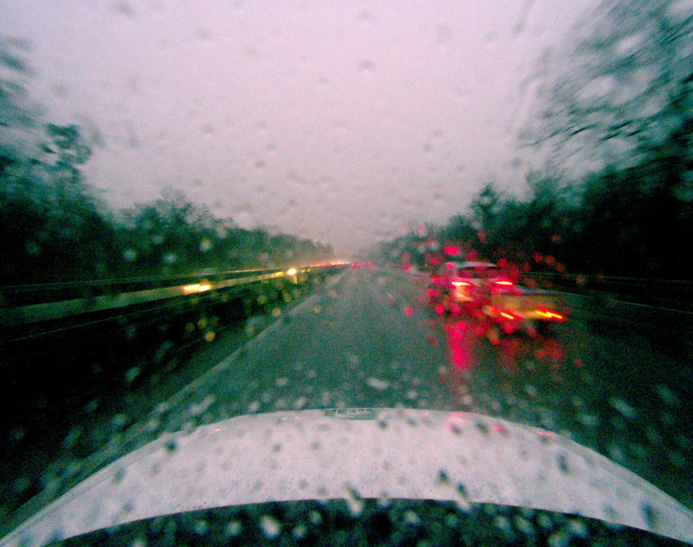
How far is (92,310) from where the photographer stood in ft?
22.5

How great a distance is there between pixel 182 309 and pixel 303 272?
22880 millimetres

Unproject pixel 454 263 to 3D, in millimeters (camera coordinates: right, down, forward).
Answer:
(2790, -247, 10152)

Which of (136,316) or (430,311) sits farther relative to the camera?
(430,311)

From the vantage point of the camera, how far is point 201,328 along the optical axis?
8.25 meters

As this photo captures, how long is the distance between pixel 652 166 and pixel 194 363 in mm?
32726

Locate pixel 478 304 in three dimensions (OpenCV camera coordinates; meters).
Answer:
(3.35, 0.78, 10.07)

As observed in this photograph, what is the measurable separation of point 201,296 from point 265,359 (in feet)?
17.0

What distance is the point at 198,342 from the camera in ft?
24.7

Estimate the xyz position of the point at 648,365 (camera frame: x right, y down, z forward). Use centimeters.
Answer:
(431, 129, 563)

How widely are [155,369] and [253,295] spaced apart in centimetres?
1024

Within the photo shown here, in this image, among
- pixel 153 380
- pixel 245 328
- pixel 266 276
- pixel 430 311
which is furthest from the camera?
pixel 266 276

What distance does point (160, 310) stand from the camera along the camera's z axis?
7.71 meters

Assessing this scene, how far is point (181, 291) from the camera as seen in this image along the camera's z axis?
9464 millimetres

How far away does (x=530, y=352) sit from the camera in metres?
6.96

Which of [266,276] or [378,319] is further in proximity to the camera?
[266,276]

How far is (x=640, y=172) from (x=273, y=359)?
30.8 m

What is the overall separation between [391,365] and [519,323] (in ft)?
9.37

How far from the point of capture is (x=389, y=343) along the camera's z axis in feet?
24.2

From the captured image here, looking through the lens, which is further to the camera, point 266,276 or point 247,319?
point 266,276

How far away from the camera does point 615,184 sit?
27.5 m

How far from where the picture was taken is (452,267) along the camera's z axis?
1034 centimetres

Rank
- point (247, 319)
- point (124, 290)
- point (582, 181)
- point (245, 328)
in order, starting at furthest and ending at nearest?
point (582, 181), point (247, 319), point (245, 328), point (124, 290)
